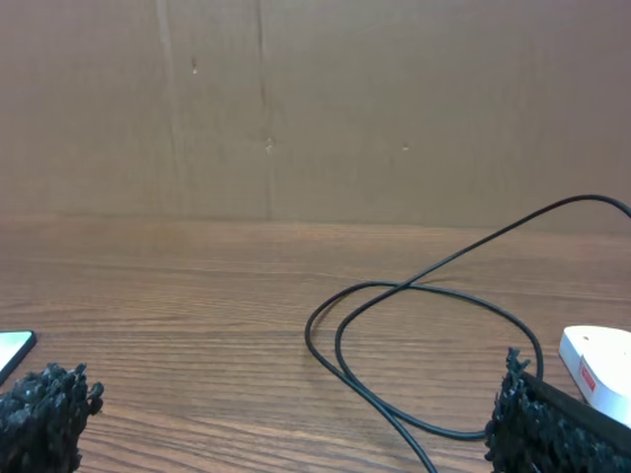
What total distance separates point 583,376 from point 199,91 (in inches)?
21.79

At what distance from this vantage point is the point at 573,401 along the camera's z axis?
7.8 cm

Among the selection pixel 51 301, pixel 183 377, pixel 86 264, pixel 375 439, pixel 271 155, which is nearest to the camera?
pixel 375 439

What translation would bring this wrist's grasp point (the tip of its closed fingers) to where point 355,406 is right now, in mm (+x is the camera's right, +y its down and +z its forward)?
(35, 95, 232)

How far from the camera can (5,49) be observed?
619 millimetres

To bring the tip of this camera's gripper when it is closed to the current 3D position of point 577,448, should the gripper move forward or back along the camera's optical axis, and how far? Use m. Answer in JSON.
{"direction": "back", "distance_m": 0.023}

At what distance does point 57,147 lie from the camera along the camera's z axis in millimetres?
670

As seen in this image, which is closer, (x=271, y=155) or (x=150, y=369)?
(x=150, y=369)

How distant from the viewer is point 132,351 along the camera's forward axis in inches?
15.31

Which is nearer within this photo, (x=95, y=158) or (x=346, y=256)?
(x=346, y=256)

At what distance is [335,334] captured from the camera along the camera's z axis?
405 millimetres

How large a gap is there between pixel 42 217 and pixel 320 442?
649 mm

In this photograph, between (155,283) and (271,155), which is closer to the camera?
(155,283)

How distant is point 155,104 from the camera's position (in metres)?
0.618

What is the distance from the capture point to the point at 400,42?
1.767ft

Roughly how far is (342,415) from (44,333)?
31.0cm

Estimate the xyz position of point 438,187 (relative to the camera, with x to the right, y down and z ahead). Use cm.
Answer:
(17.0, -6.9, 60.2)

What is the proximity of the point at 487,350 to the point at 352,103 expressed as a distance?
0.355 meters

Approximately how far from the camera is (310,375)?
358 mm

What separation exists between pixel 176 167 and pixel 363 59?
0.319 meters

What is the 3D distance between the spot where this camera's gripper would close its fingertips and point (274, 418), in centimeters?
24.7

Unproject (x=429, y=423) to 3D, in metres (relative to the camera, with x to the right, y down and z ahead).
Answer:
(0.082, 0.135, 0.312)

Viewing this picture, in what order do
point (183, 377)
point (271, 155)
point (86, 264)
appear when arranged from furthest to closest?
1. point (271, 155)
2. point (86, 264)
3. point (183, 377)

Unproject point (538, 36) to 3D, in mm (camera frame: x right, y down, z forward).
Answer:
(263, -237, 514)

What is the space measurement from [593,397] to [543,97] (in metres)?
0.386

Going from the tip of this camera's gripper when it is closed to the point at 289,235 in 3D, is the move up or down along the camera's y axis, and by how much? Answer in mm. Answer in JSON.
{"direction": "up", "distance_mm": 35}

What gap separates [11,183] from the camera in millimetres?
711
